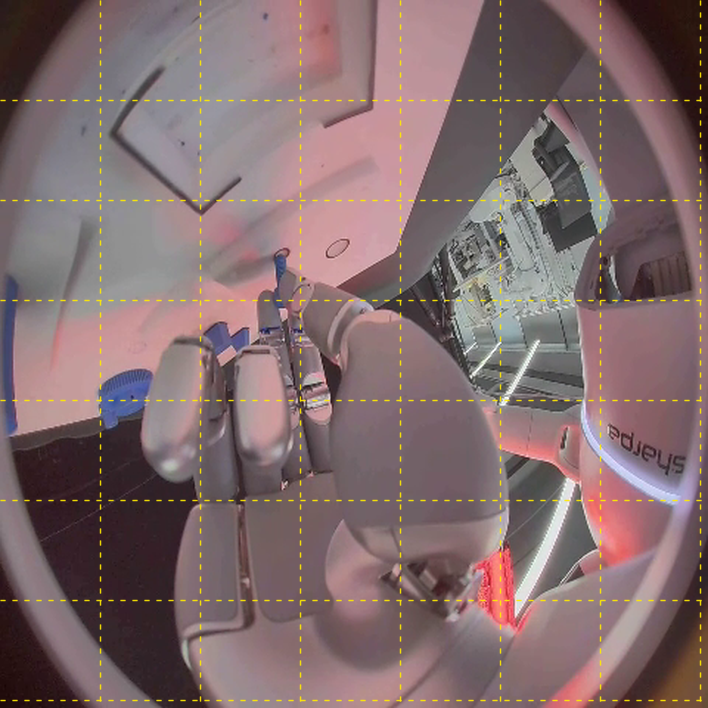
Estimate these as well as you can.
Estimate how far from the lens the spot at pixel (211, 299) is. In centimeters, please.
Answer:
12
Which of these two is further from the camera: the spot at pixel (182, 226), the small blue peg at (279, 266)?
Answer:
small blue peg at (279, 266)
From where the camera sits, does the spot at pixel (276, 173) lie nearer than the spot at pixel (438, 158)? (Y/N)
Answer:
Y.
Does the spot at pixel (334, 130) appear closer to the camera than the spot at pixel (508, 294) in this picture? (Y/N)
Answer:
Y.
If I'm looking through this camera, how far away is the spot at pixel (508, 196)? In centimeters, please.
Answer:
173
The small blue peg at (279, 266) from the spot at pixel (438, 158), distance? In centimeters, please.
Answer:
14
